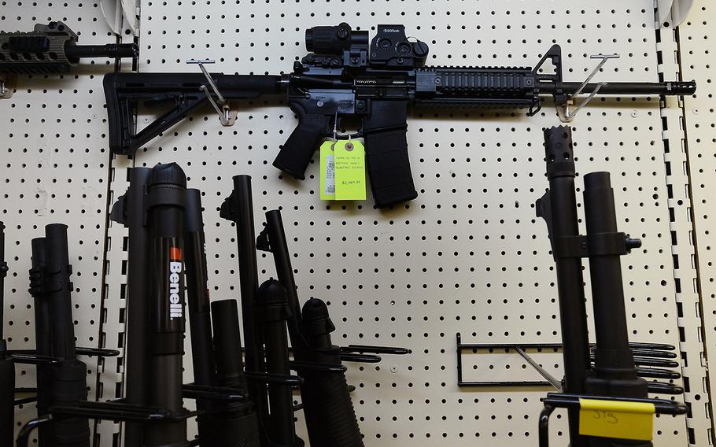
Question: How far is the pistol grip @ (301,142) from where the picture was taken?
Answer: Close to 1011mm.

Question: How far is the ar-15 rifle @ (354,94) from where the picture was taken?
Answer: Close to 1031mm.

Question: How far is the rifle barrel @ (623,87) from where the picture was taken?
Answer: Close to 1026mm.

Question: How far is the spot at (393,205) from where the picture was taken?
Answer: Close to 1031mm.

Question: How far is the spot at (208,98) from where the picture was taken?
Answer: Close to 1022mm.

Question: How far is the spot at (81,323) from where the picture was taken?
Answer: Close to 1006mm.

